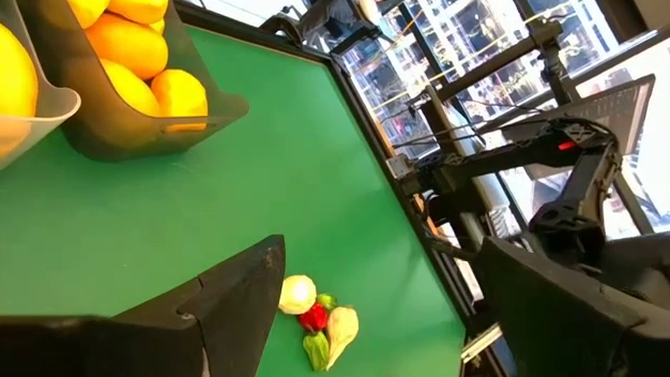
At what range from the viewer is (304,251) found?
44.6 cm

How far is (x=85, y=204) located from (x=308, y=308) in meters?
0.23

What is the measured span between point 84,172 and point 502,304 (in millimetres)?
302

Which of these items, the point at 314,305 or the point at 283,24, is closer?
the point at 314,305

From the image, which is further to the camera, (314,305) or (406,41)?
(406,41)

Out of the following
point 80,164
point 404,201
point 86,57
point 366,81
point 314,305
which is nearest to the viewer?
point 86,57

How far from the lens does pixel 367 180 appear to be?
2.344 ft

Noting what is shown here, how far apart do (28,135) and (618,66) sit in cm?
351.6

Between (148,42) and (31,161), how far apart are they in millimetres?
132

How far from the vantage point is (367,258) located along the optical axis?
0.57 m

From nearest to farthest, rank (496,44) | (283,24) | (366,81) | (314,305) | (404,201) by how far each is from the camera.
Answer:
1. (314,305)
2. (283,24)
3. (404,201)
4. (496,44)
5. (366,81)

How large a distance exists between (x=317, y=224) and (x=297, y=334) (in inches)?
6.44

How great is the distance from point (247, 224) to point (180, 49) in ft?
0.62

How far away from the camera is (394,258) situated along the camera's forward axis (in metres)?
0.65

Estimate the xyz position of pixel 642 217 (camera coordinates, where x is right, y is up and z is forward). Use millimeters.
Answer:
(2454, -235, 2690)

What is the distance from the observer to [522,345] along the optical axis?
0.267 ft

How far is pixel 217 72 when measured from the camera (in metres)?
0.47

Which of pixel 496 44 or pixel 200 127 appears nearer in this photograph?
pixel 200 127

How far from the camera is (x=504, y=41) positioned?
113.27 inches

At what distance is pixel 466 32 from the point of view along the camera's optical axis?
9.789ft

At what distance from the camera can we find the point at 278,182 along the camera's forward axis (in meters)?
0.47

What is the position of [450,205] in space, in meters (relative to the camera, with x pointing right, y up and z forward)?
(0.337, -0.049, 1.007)

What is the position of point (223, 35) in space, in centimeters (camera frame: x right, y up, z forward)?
(-16.6, 22.7, 51.8)
